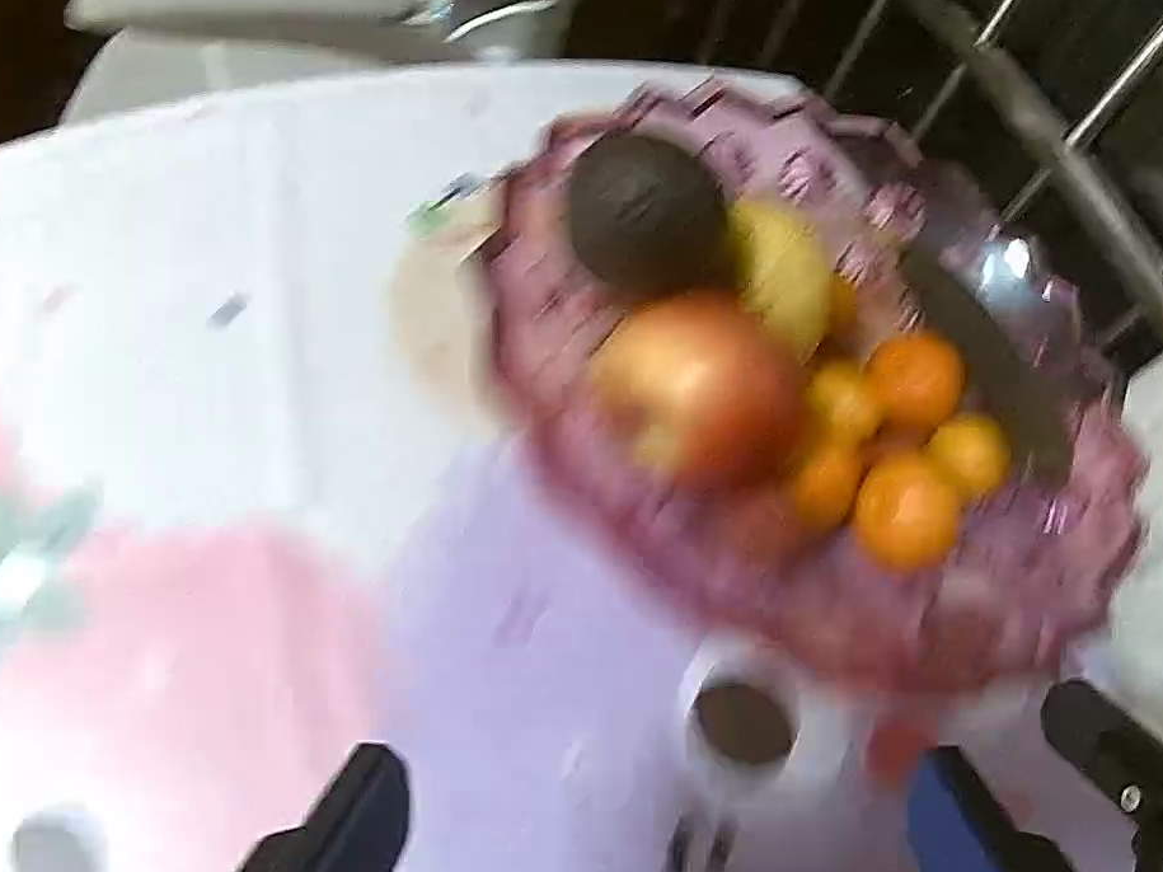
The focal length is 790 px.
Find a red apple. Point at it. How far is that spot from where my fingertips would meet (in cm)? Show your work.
Where the fingertips would meet: at (648, 759), depth: about 13.1 cm
Red apple: at (706, 394), depth: about 22.3 cm
Forward = object depth - fingertip depth = 22.3 - 13.1 = 9.2 cm
Right of the fingertips: about 1.6 cm
Down from the fingertips: about -8.1 cm
Distance = sqrt(forward^2 + right^2 + down^2) = sqrt(9.2^2 + 1.6^2 + (-8.1)^2) = 12.4 cm
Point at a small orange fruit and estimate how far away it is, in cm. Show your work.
Location: (910, 510)
Opposite edges: (866, 475), (946, 555)
Size in the image = sqrt((946 - 866)^2 + (555 - 475)^2) = 113 px
True size: about 4.0 cm
Distance from the camera = focal length * true size / size in the image = 790 * 4.0 / 113 = 28.0 cm
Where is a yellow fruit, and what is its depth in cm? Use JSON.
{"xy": [783, 268], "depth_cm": 25.6}
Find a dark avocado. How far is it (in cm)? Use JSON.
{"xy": [650, 223], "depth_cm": 21.5}
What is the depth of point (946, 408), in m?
0.298
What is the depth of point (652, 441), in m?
0.240
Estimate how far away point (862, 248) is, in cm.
34.2
